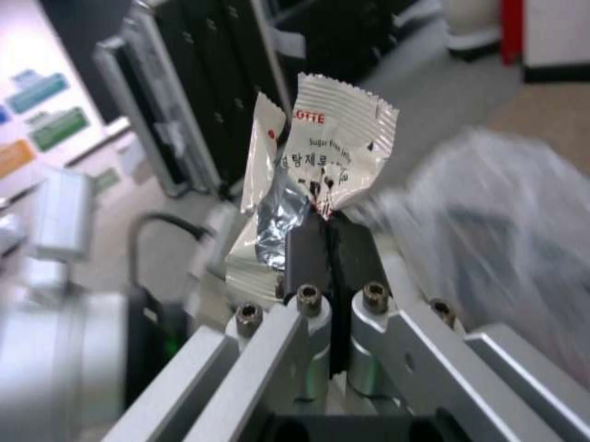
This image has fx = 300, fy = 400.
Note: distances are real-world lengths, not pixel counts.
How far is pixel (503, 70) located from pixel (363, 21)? roughly 78.8 cm
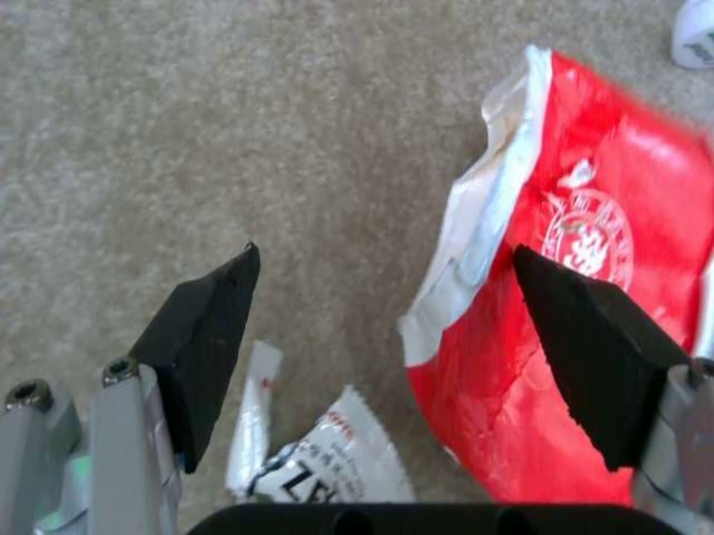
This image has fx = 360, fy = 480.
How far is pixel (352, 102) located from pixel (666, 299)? roughly 14.4 cm
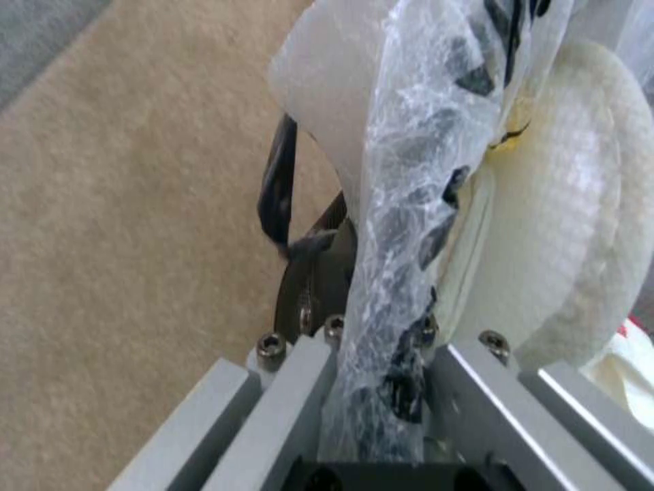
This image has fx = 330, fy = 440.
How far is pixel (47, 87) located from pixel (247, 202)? roughly 24.2 cm
